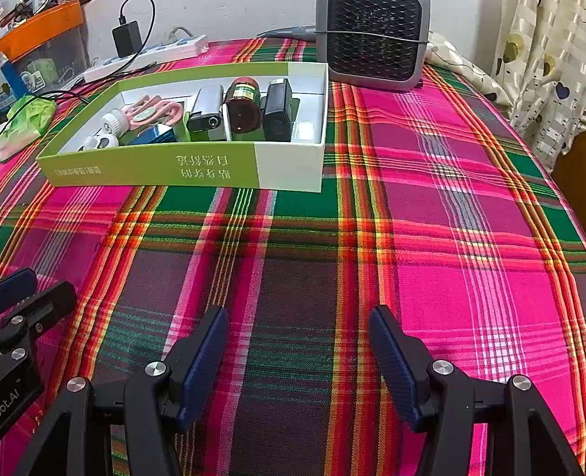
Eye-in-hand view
Seen from the camera, point column 310, row 461 lies at a depth of 8.6 cm.
Seen from the camera, point column 432, row 73 lies at a depth of 34.2 cm.
Seen from the camera, point column 294, row 400 lies at a depth of 10.2 cm.
Seen from the camera, point column 102, row 293 lies at a depth of 13.1 cm.
Seen from the camera, point column 105, row 307 lies at a depth of 12.6 cm.
